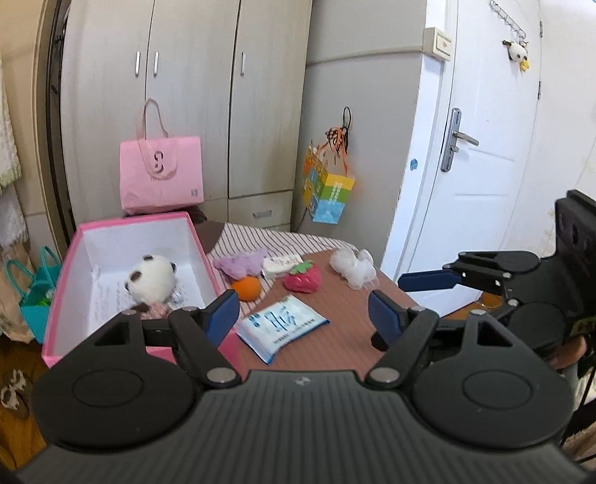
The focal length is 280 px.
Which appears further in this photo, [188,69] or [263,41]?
[263,41]

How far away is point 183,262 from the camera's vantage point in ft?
1.60

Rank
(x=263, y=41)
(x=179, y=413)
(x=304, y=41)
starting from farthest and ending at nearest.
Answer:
1. (x=304, y=41)
2. (x=263, y=41)
3. (x=179, y=413)

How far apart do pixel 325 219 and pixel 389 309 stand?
0.92 metres

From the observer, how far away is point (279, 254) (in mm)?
579

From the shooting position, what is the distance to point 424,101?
27.27 inches

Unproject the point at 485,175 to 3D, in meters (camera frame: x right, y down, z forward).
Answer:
(0.765, -0.226, 0.953)

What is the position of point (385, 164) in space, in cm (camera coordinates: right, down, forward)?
(27.2, -20.9, 84.7)

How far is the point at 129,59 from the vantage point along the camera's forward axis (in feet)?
2.39

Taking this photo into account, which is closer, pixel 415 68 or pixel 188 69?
pixel 415 68

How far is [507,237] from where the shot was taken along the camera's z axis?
1.29 meters

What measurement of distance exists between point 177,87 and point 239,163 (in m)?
0.43

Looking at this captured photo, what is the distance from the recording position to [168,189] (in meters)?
0.91

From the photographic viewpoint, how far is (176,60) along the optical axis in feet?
2.73

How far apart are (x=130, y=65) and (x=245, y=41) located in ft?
1.55

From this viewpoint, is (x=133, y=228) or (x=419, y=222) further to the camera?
(x=419, y=222)

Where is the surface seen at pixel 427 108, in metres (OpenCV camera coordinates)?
(0.377, -0.361, 0.705)

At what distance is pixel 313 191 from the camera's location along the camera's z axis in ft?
3.42

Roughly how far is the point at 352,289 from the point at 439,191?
587 millimetres

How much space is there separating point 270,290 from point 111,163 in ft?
2.82

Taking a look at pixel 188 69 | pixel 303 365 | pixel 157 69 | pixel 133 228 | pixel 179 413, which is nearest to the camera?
pixel 179 413

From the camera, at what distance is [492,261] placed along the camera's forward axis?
0.643 ft

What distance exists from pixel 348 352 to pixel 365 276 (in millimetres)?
173
